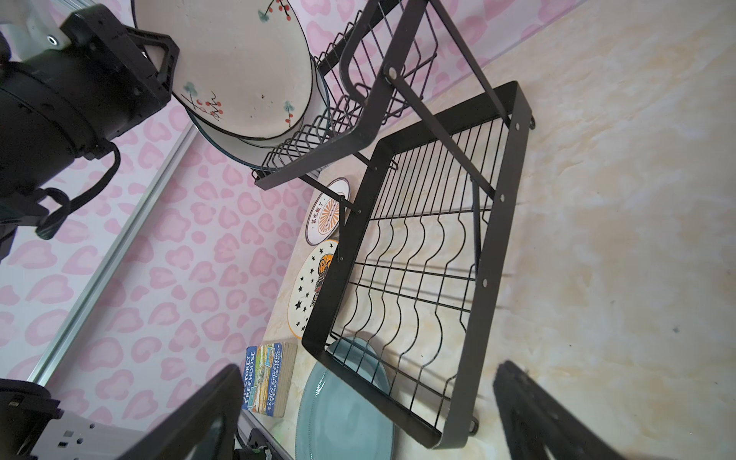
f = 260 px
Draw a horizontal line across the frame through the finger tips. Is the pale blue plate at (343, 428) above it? no
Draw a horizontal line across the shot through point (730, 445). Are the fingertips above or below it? above
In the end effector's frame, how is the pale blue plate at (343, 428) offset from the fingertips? 0.031 m left; 0.335 m down; 0.159 m forward
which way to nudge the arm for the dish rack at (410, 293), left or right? right
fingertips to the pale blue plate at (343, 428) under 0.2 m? no
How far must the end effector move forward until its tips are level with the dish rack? 0.257 m
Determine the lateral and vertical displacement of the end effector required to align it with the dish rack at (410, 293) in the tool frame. 0.073 m right; 0.174 m down
